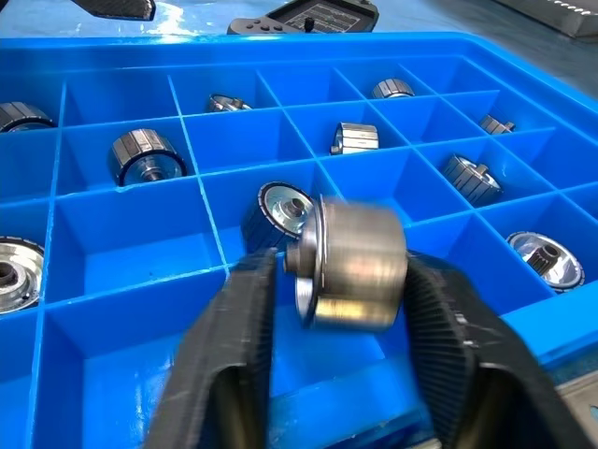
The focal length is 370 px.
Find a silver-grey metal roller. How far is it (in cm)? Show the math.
Location: (142, 156)
Opposite edges: (108, 160), (174, 150)
Size in pixels = √((174 - 108)² + (160 - 150)²) = 67 px
Physical size ≈ 3.2 cm
Distance = focal length × physical size / size in pixels = 370 × 3.2 / 67 = 17.7 cm
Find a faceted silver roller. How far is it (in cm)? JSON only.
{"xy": [470, 178], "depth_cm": 19.7}
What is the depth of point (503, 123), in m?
0.244
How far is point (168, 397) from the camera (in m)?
0.055
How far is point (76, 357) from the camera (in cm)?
12.5
